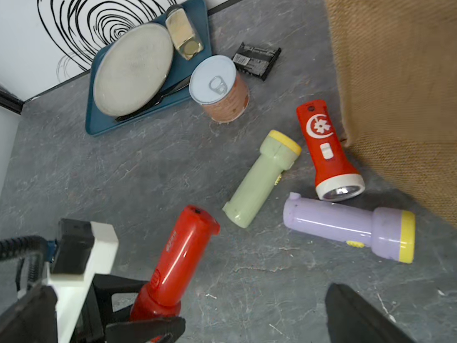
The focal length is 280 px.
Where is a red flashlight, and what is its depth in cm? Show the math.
Location: (157, 303)
Edges: (159, 261), (192, 277)
Size in pixels = sqrt((192 - 159)^2 + (277 - 261)^2) = 37 px
Actual size ≈ 3.4 cm
Depth = focal length * actual size / size in pixels = 280 * 3.4 / 37 = 25.7 cm
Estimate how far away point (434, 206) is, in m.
0.277
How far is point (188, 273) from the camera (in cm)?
26.4
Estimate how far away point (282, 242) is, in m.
0.343
